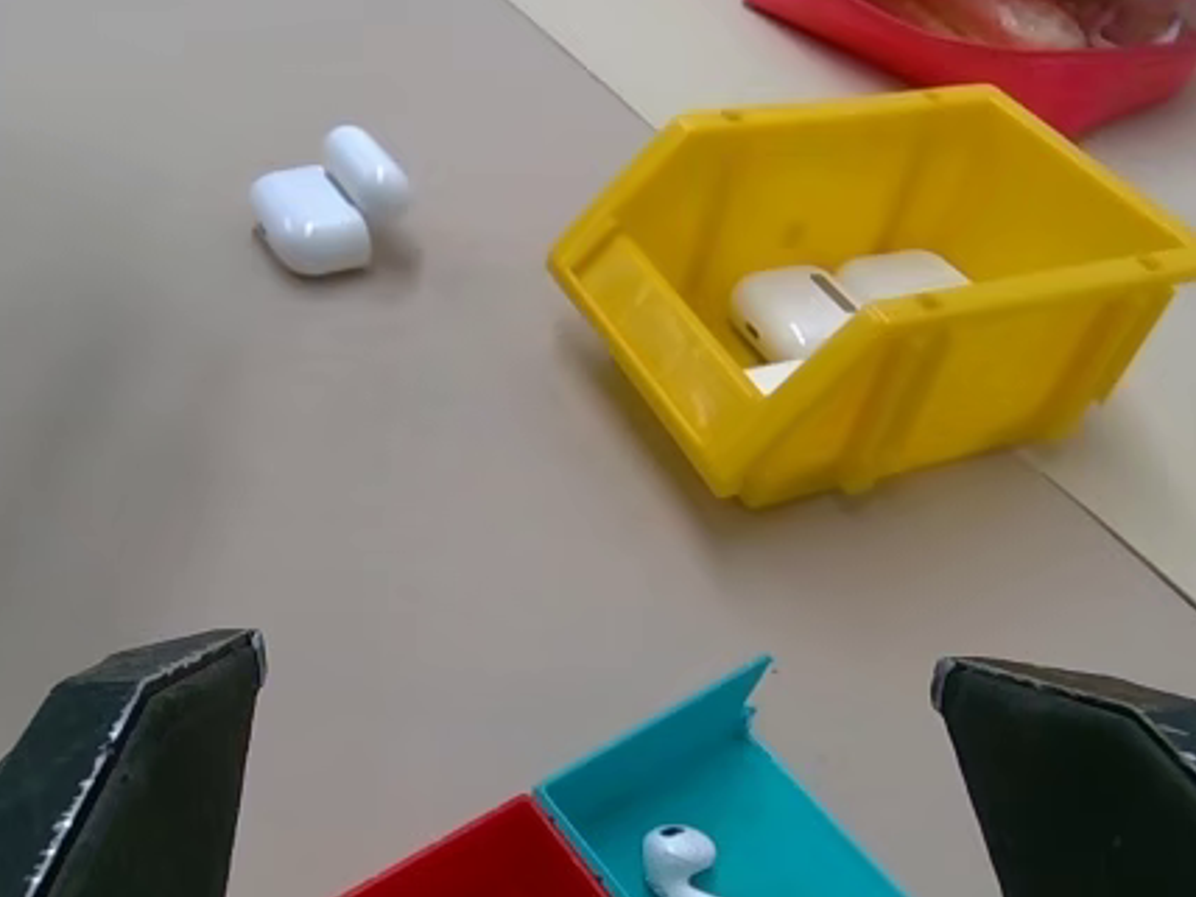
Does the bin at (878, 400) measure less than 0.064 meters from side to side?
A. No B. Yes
A
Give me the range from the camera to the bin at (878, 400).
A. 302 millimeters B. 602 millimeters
A
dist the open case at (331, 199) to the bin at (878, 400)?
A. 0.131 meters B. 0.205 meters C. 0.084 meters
B
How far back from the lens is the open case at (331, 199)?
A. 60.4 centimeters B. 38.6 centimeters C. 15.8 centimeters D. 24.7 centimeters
B
